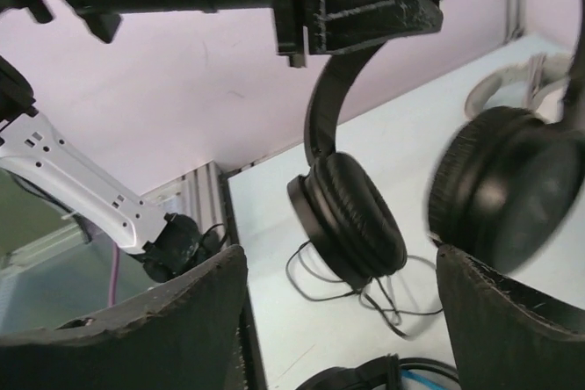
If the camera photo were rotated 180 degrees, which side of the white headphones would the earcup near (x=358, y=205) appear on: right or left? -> right
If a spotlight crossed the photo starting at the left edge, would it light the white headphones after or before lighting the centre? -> after
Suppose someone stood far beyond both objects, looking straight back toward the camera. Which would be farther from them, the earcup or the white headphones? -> the earcup
